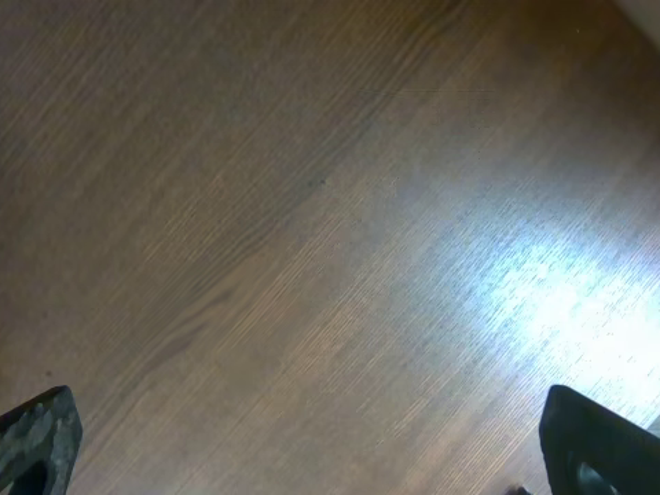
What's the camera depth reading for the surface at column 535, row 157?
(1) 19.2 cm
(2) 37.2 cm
2

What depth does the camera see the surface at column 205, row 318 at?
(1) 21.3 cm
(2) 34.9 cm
2

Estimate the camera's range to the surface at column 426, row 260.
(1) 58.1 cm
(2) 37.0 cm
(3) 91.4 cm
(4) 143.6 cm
2

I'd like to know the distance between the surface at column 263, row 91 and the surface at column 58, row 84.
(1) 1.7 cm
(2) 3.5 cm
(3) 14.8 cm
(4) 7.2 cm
3

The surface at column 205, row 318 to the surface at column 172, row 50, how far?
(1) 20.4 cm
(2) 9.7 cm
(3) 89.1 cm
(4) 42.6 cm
1

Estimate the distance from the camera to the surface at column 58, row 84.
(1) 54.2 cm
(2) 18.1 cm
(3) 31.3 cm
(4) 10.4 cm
3

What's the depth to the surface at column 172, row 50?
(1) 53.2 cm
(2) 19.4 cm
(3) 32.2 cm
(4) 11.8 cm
3

